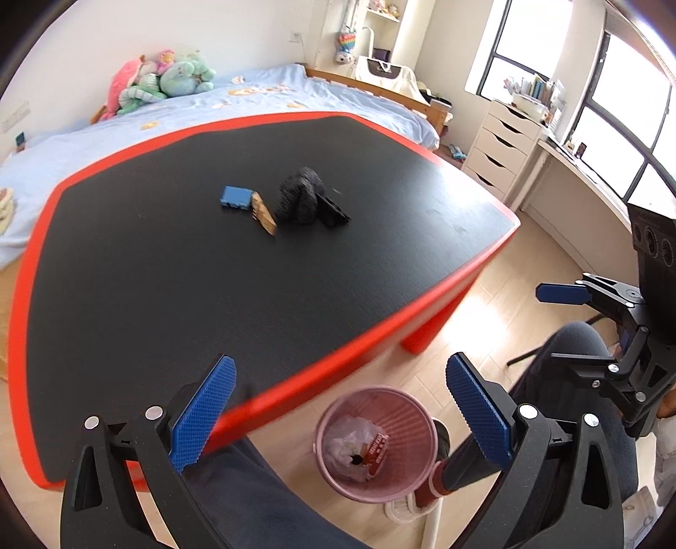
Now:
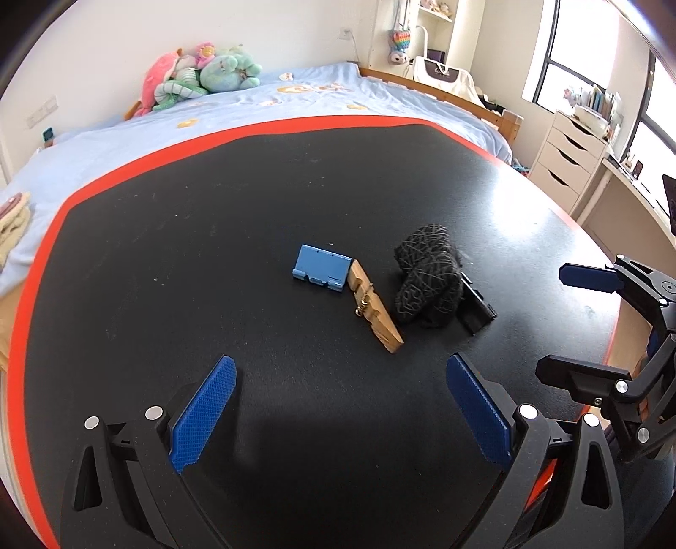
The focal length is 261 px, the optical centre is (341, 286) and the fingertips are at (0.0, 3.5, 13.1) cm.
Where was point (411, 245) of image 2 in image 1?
[287, 179]
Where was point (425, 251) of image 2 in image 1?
[294, 180]
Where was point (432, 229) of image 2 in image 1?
[300, 169]
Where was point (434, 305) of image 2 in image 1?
[297, 207]
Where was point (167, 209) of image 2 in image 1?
[141, 182]
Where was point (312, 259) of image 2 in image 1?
[232, 193]
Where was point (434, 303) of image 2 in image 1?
[296, 206]
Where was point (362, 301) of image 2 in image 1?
[256, 209]
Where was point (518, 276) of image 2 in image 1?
[389, 204]
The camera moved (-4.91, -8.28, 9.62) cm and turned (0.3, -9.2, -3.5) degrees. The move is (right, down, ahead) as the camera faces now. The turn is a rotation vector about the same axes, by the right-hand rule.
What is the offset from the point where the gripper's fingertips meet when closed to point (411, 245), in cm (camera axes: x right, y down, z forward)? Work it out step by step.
Match in image 1: (287, 179)
Lens distortion: too large to triangulate
Estimated depth ≈ 15.4 cm
Right of the camera ≈ 4.3 cm
Down from the camera ≈ -2.5 cm
From the fingertips = (right, down, depth) − fingertips = (4.3, -2.5, 15.4) − (0.0, 3.5, 13.1) = (4.3, -6.0, 2.3) cm
Between the fingers? no
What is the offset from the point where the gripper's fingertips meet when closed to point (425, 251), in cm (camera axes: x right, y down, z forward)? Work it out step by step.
Match in image 1: (294, 180)
Lens distortion: too large to triangulate
Estimated depth ≈ 14.6 cm
Right of the camera ≈ 5.0 cm
Down from the camera ≈ -2.1 cm
From the fingertips = (right, down, depth) − fingertips = (5.0, -2.1, 14.6) − (0.0, 3.5, 13.1) = (5.0, -5.6, 1.5) cm
Between the fingers? no
